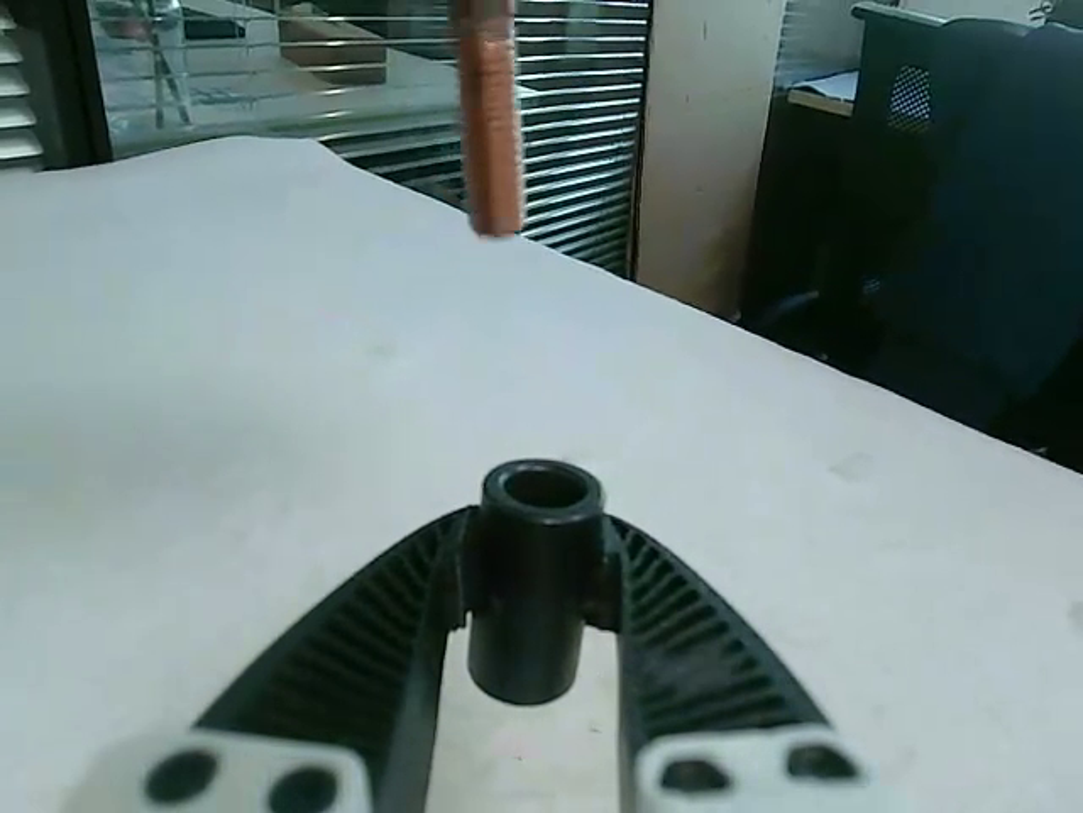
the black cylindrical sleeve tip-to-tip length: 4.2 cm
width across the black cylindrical sleeve: 1.9 cm
